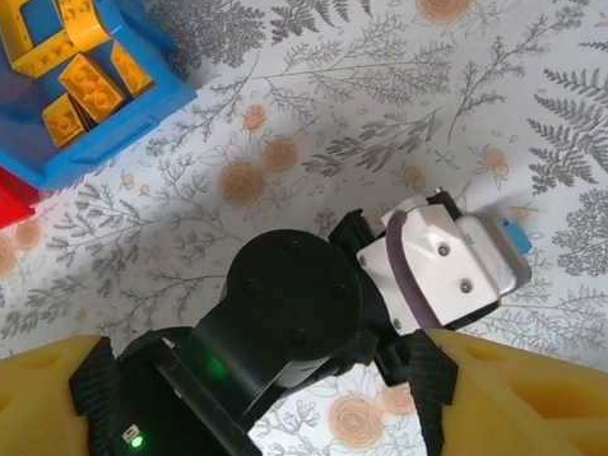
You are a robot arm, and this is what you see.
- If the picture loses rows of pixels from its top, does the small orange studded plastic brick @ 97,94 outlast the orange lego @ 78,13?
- yes
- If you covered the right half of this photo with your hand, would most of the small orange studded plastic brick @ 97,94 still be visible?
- yes
